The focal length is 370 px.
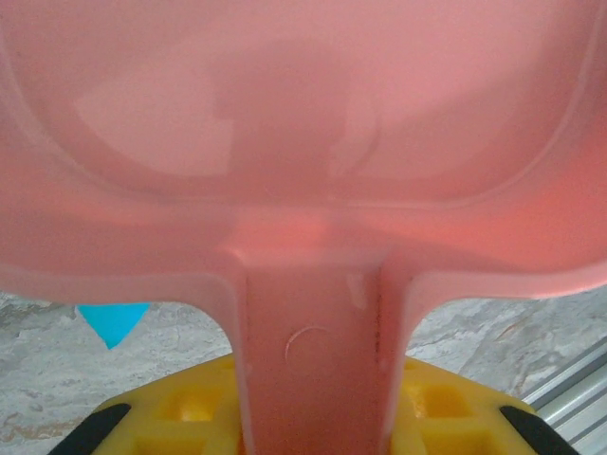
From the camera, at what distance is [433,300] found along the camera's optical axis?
2.08 inches

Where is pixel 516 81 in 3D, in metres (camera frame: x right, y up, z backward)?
(0.045, 0.032, -0.079)

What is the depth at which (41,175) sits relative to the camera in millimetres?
74

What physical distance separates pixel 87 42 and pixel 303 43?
0.143 ft

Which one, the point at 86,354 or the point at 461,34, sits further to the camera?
the point at 86,354

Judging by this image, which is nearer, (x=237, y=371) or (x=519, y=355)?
(x=237, y=371)

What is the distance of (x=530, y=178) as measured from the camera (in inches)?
3.12

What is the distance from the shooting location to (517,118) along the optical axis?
81mm

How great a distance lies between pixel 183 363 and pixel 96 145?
0.621 feet

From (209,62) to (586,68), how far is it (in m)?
0.079

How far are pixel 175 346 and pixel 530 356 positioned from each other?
10.69 inches

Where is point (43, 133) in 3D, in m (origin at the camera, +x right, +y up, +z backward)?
(-0.057, 0.020, -0.079)

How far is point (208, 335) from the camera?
23.5 centimetres

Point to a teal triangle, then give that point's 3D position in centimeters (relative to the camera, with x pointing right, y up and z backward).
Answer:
(112, 322), at (-11.6, -5.6, -21.9)

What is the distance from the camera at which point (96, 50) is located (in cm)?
7.5

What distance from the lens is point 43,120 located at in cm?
7.9

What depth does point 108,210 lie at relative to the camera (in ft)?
0.238
